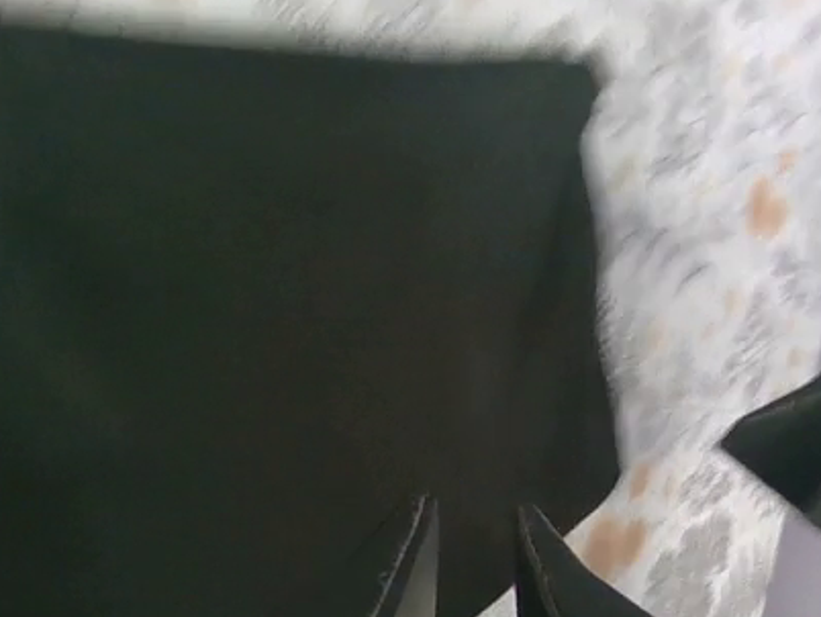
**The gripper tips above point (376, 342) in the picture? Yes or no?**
No.

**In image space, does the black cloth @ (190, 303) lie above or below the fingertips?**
In the photo, the black cloth @ (190, 303) is above the fingertips.

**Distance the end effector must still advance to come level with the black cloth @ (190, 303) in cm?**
Depth-wise, along the approach, the black cloth @ (190, 303) lies in front of the fingers by 7 centimetres.

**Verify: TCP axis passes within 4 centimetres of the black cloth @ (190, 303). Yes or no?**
no

